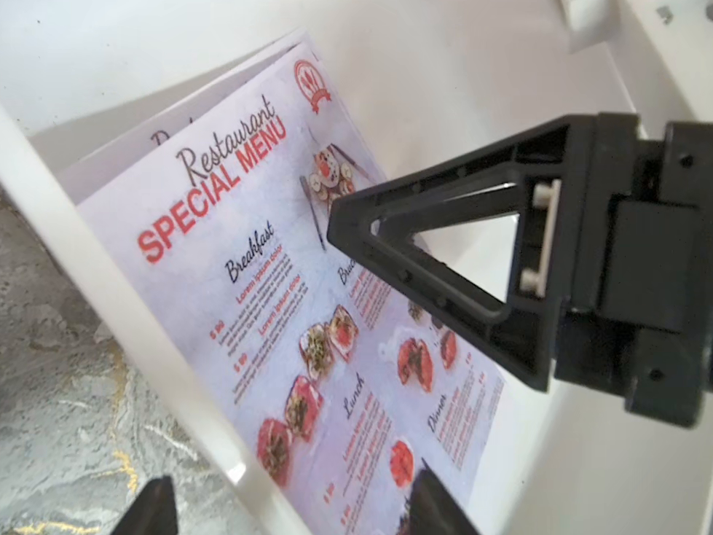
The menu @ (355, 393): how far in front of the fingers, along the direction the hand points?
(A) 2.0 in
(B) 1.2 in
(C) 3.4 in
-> (C)
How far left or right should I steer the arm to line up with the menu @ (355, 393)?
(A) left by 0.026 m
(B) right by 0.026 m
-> (B)
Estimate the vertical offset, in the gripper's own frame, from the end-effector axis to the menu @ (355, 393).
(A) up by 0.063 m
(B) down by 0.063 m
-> (B)
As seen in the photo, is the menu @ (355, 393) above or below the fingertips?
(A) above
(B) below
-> (A)
